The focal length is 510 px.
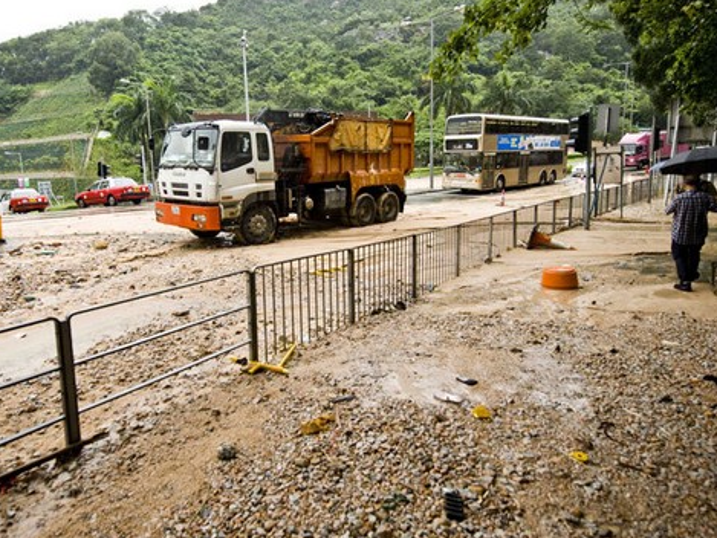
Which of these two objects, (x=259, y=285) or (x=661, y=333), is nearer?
(x=661, y=333)

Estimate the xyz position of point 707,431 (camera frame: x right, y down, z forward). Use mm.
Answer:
(2363, 1104, 3838)

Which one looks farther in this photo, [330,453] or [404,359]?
[404,359]

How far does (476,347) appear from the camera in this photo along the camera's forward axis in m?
5.48

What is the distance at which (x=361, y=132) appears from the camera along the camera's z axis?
14.5 metres

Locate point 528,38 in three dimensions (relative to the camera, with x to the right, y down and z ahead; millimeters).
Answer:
(1737, -2392, 5415)

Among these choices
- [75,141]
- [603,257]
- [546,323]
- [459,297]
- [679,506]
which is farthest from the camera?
[75,141]

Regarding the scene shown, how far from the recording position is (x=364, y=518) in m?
2.87

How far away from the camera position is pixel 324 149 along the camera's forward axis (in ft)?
44.5

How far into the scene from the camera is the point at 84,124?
68255 millimetres

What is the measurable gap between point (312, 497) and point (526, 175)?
30507 mm

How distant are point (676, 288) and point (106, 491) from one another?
7.74 meters

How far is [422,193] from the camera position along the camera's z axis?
1190 inches

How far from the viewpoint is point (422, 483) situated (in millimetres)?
3175

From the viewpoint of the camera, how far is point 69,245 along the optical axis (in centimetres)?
1272

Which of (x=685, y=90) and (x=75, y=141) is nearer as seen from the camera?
(x=685, y=90)

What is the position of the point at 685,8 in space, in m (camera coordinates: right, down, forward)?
(4.39, -3.54, 7.27)

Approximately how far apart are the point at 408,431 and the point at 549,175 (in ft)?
108

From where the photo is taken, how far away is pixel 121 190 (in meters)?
28.5

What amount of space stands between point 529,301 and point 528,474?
14.4 ft

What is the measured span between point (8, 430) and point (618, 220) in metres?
16.3

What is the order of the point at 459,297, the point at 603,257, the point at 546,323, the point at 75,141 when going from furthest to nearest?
1. the point at 75,141
2. the point at 603,257
3. the point at 459,297
4. the point at 546,323

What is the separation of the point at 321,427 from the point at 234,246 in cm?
893
